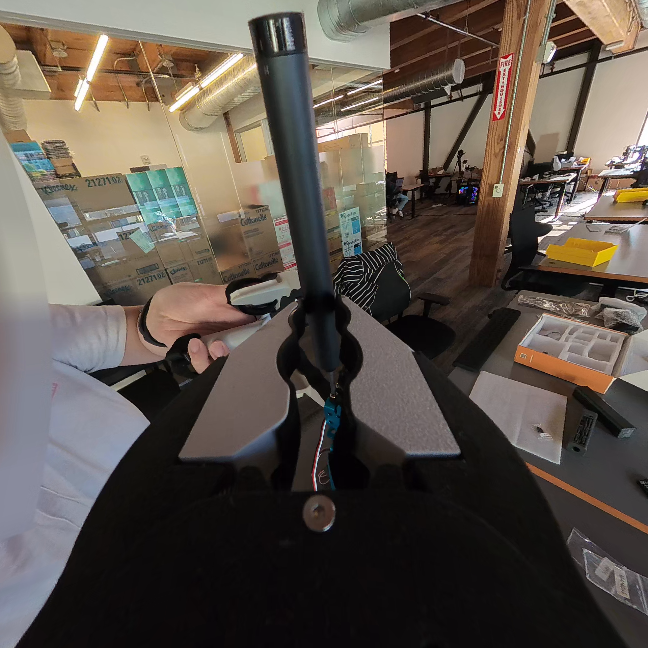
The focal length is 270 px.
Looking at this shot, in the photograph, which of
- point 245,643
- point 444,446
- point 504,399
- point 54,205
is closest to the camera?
point 245,643

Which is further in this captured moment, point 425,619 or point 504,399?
point 504,399

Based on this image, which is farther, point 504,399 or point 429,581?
point 504,399

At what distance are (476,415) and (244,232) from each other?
277.6 centimetres

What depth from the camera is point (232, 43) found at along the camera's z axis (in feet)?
6.69

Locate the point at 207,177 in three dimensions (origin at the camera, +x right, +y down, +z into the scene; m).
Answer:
(-0.955, -1.202, 2.233)

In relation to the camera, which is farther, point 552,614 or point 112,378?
point 112,378

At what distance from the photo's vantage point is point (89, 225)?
5.948 feet

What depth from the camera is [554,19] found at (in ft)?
15.48

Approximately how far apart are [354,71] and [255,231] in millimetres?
2126

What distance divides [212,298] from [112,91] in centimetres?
588.0

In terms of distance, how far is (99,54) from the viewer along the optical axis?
278.9 centimetres

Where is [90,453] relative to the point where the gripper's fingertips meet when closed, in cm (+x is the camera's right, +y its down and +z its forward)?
(-27.6, 16.7, 17.1)

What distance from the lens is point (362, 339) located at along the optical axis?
102mm

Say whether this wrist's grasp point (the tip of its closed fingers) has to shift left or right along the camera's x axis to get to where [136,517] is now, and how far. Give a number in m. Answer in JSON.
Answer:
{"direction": "left", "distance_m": 0.035}

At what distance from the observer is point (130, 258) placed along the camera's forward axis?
2012 mm

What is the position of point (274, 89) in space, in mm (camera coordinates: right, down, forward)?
(-16, -74, 86)

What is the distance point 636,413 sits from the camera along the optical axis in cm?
89.0

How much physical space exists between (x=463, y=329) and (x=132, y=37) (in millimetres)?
3308

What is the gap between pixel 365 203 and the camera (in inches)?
142.81

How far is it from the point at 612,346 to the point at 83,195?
9.570ft

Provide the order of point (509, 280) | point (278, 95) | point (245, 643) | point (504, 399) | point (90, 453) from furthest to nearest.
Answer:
point (509, 280), point (504, 399), point (90, 453), point (278, 95), point (245, 643)

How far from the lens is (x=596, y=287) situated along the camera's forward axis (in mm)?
2473

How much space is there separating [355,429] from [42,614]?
0.06 meters

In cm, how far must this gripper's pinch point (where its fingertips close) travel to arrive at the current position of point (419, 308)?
318.4

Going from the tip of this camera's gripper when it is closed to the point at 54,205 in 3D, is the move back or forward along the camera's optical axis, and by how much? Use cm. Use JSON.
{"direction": "forward", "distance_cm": 152.4}

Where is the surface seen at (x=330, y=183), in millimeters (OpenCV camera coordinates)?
(72, -1618, 3136)
